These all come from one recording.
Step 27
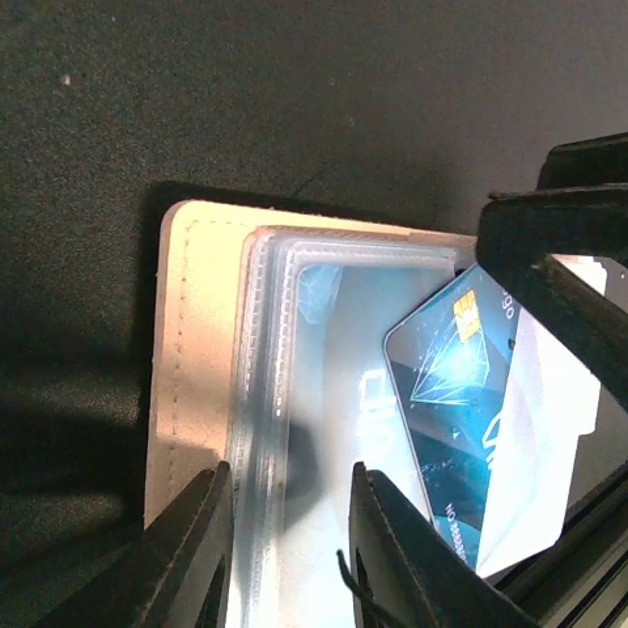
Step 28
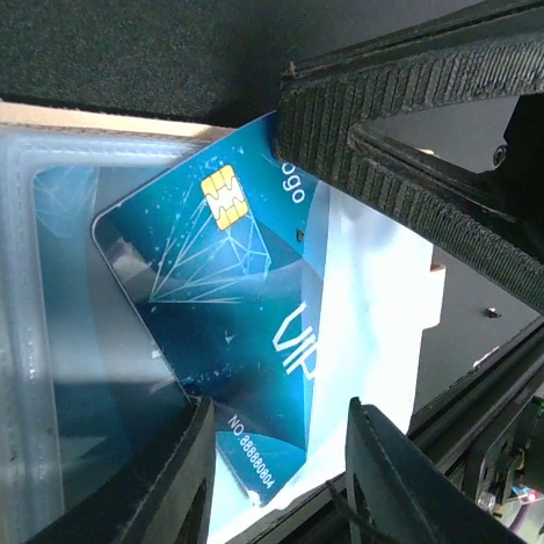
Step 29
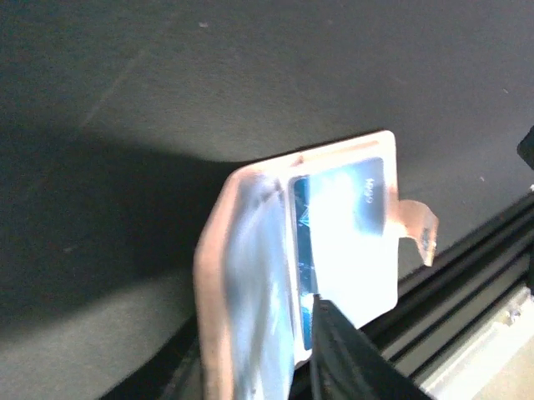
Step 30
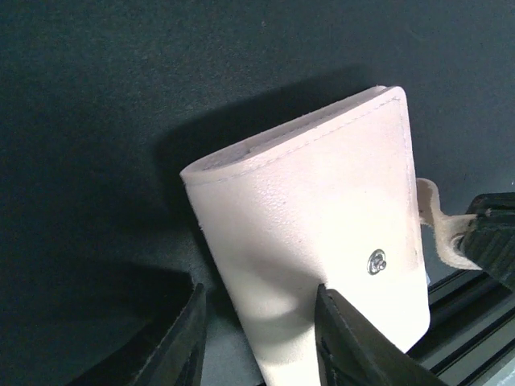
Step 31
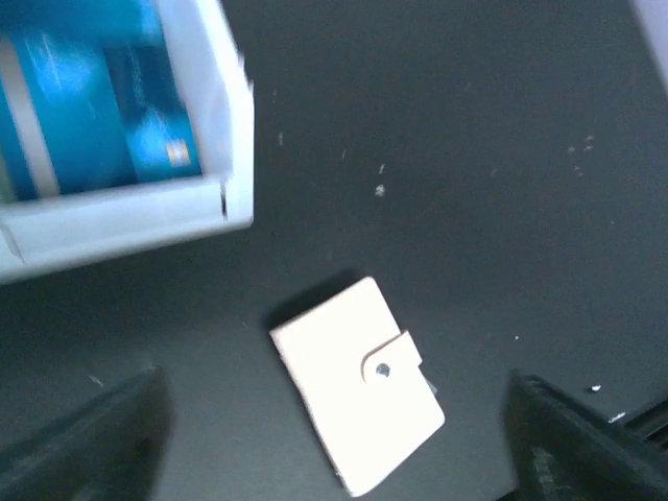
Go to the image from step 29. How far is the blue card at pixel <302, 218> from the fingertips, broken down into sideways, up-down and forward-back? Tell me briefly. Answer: Looks like 1.3 centimetres right, 0.6 centimetres up and 5.0 centimetres forward.
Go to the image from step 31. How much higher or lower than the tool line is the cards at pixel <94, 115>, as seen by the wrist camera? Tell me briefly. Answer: It's 4.5 centimetres up.
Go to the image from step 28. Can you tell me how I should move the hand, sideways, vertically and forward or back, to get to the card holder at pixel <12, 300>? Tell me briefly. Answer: 4.1 centimetres left, 3.7 centimetres up and 1.3 centimetres back.
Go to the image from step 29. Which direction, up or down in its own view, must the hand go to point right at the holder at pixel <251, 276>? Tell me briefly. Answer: The gripper should go up.
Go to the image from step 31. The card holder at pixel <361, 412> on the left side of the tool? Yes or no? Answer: No
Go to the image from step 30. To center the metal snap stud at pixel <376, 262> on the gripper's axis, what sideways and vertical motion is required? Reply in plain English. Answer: 4.0 centimetres right and 0.4 centimetres up to line up with the metal snap stud at pixel <376, 262>.
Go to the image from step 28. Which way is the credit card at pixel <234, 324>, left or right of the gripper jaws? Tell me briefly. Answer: Going by the photo, left.
